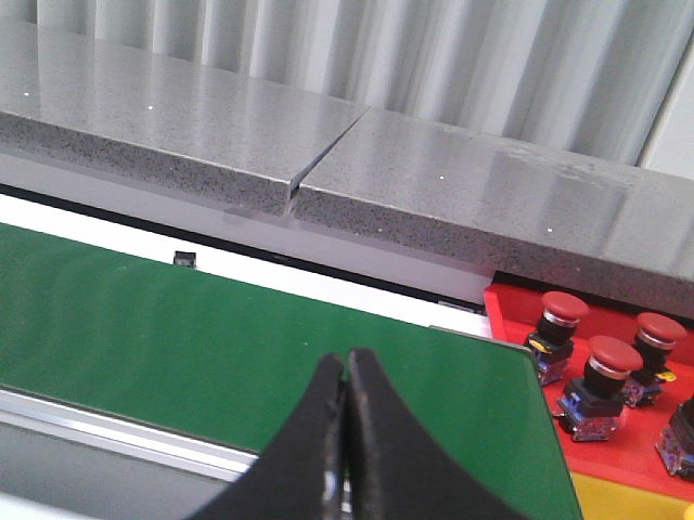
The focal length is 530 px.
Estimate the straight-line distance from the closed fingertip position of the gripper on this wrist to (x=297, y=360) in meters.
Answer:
0.209

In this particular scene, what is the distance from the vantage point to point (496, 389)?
333 millimetres

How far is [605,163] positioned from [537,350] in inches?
27.17

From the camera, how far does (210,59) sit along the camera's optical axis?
1068mm

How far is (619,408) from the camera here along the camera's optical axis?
0.397 m

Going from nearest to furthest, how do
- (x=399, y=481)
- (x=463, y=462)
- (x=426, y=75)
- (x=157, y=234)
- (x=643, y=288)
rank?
(x=399, y=481)
(x=463, y=462)
(x=643, y=288)
(x=157, y=234)
(x=426, y=75)

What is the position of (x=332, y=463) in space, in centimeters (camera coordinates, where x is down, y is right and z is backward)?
(2.9, -0.2, -7.3)

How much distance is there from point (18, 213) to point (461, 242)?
0.465 metres

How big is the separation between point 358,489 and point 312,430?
0.011 meters

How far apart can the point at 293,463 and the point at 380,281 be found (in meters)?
0.508

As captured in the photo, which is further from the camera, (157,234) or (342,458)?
(157,234)

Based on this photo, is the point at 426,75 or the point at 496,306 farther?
the point at 426,75

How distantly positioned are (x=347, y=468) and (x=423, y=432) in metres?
0.020

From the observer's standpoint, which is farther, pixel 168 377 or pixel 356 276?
pixel 356 276

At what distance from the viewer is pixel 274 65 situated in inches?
42.04

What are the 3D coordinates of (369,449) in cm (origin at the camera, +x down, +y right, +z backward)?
(2.9, 0.4, -7.7)

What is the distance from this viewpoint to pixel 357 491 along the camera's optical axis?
82 millimetres

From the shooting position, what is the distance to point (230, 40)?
1.058 m

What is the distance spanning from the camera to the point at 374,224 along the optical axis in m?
0.537

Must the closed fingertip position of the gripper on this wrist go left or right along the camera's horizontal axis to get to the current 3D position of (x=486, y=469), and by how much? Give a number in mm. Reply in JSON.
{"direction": "right", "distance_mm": 69}

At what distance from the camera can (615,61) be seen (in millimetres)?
978

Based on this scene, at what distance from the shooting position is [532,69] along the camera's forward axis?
0.999 m

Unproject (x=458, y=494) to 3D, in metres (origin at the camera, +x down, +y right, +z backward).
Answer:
(0.030, 0.014, -0.065)

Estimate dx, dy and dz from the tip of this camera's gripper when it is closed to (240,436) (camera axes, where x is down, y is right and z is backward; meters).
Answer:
(0.059, -0.053, -0.143)

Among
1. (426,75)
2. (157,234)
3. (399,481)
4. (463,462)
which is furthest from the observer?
(426,75)

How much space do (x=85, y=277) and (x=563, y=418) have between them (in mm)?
362

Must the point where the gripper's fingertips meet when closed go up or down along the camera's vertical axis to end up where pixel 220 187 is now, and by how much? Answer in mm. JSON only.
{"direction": "up", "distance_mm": 93}
